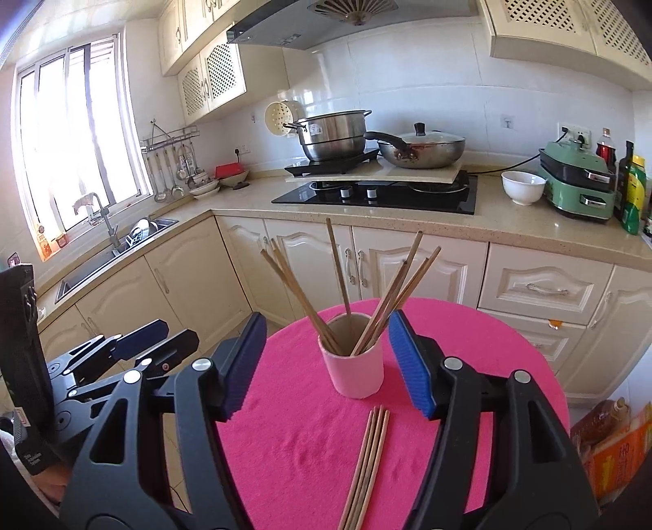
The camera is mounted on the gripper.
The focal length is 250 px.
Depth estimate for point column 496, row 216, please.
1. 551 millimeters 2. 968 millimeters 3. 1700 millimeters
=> 1
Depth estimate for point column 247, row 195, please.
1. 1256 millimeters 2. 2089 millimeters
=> 1
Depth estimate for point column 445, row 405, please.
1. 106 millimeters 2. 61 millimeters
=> 2
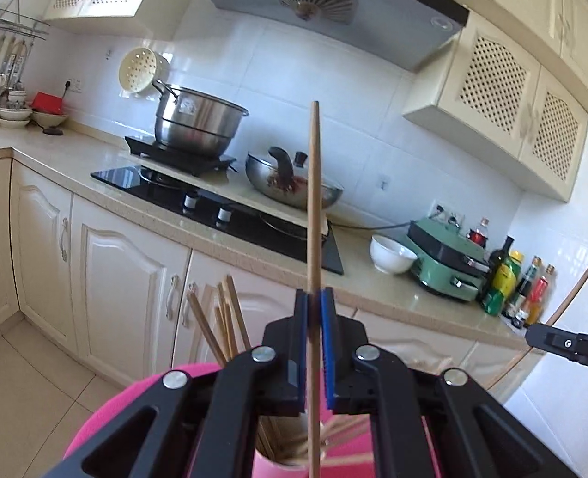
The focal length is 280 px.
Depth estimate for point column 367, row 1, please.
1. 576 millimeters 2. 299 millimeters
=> 1
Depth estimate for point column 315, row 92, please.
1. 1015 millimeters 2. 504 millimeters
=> 1
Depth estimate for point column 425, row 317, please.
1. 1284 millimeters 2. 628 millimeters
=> 2
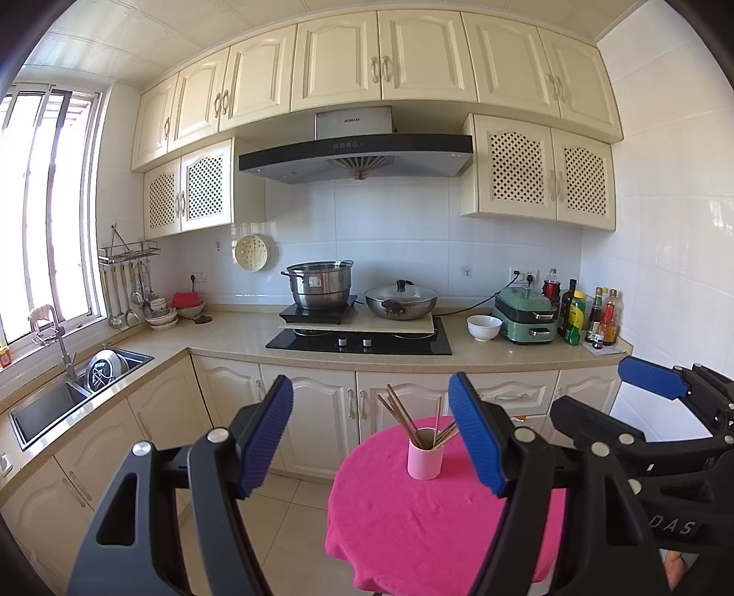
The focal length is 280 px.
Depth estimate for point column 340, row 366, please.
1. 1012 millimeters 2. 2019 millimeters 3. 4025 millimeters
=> 1
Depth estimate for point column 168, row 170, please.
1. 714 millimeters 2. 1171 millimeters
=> 2
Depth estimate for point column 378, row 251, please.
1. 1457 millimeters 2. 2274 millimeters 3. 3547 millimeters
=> 1
